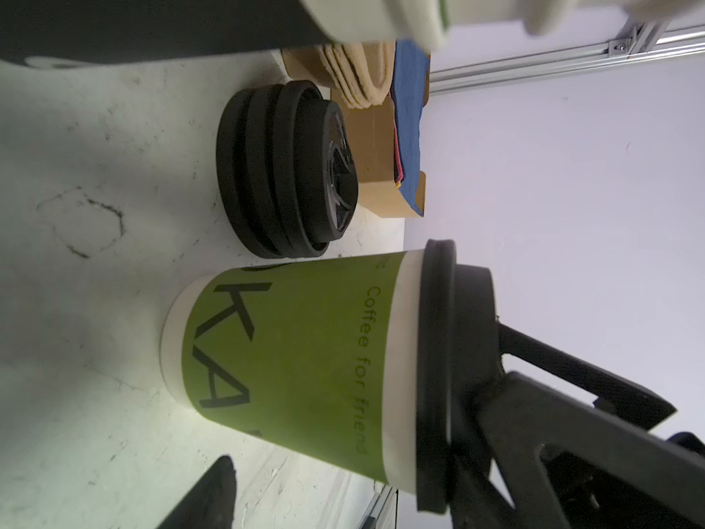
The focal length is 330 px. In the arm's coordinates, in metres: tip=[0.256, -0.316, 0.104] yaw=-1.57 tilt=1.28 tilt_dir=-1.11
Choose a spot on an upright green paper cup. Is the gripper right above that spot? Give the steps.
Upright green paper cup: at (293, 364)
Where the gripper would land: (349, 474)
Gap right in the image ≈ 0.003 m
Gap up in the image ≈ 0.028 m
Image right, in the arm's axes = (cos(yaw), sin(yaw)) = (cos(-1.57), sin(-1.57)) = (0.001, -1.000)
Image up, in the arm's axes = (-sin(yaw), cos(yaw)) = (1.000, 0.001)
Move = gap right × image right + gap up × image up = 0.003 × (0.001, -1.000) + 0.028 × (1.000, 0.001) = (0.028, -0.003) m
Goal = tip + move = (0.256, -0.316) + (0.028, -0.003) = (0.284, -0.319) m
Length of the move = √(0.028² + (-0.003)²) = 0.028 m
Lined up (within 0.02 m)? 0.028 ≥ 0.02, so no
